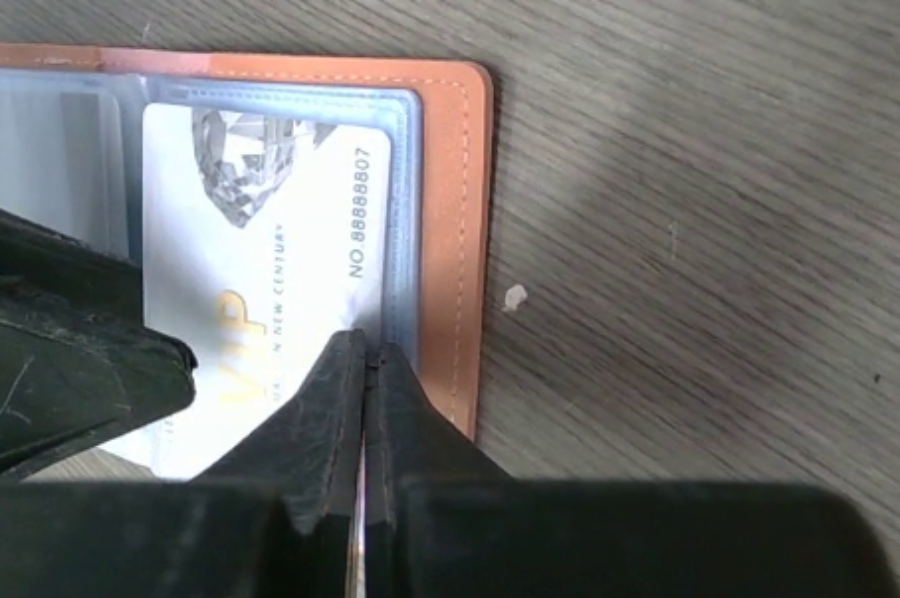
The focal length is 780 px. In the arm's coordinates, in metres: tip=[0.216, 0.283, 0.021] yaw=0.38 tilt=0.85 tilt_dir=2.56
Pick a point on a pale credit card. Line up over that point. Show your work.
Pale credit card: at (264, 208)
Spot straight below the gripper: (387, 345)
Offset right in the picture ≈ -0.019 m
Offset up in the picture ≈ 0.027 m
Picture right, in the arm's axes = (cos(yaw), sin(yaw)) = (cos(0.38), sin(0.38)) = (0.929, 0.371)
Picture up, in the arm's axes = (-sin(yaw), cos(yaw)) = (-0.371, 0.929)
Move = offset right × picture right + offset up × picture up = -0.019 × (0.929, 0.371) + 0.027 × (-0.371, 0.929) = (-0.028, 0.018) m
New position = tip + move = (0.216, 0.283) + (-0.028, 0.018) = (0.188, 0.301) m
Distance to move = √((-0.028)² + 0.018²) = 0.033 m
Lined up to begin with (within 0.02 m)? 0.033 ≥ 0.02, so no
